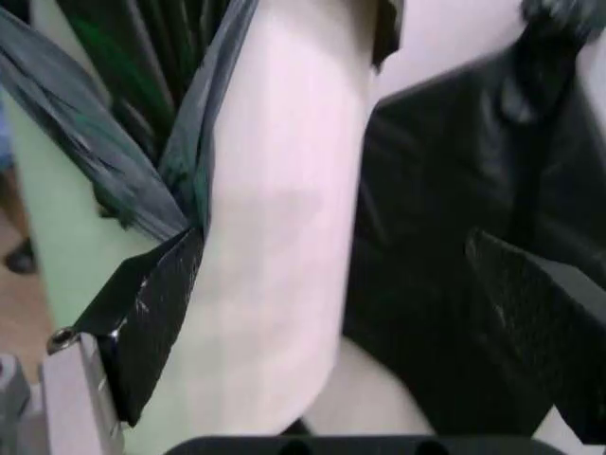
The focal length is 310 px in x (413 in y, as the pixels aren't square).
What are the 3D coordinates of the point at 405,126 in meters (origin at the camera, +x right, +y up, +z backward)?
(0.137, 0.100, -0.397)

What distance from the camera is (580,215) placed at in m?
0.300

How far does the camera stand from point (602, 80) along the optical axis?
12.80 inches

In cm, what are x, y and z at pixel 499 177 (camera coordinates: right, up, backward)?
(23.4, 4.6, -35.7)

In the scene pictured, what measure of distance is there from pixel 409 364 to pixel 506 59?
0.312 m

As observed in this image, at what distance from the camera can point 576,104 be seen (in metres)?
0.320

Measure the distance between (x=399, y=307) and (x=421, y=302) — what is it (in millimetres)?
31

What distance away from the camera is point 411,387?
17.14 inches

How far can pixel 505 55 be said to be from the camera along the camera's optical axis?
0.353m

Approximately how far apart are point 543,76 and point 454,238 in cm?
16.1

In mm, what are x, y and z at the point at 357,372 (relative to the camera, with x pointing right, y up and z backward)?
(92, -169, -488)

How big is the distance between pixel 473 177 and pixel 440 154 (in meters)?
0.044

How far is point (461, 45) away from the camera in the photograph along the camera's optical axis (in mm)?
404

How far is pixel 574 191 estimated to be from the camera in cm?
30.6

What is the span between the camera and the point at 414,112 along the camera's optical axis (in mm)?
392

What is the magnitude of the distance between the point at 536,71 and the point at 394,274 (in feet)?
0.775

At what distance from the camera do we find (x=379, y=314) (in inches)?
17.07

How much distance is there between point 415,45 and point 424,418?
39.6 centimetres
